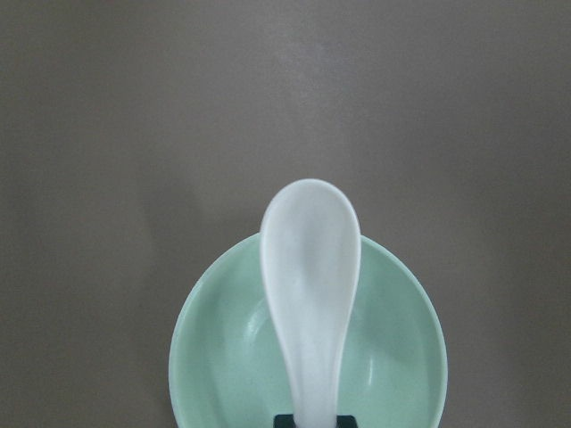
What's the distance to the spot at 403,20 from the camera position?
approx. 322 mm
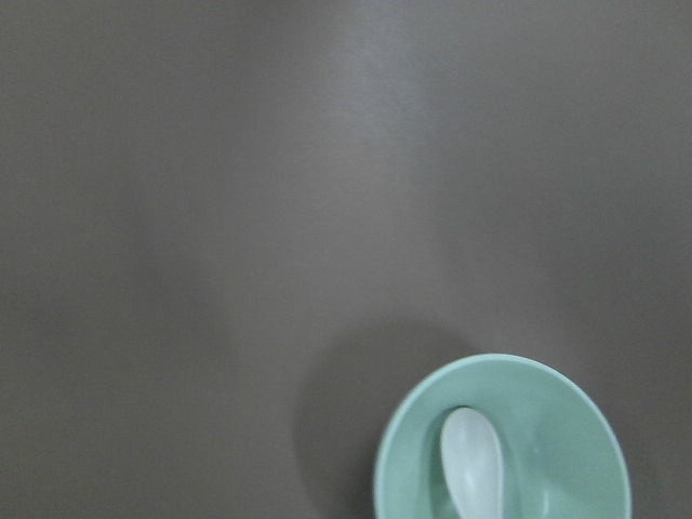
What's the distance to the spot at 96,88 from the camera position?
approx. 307 mm
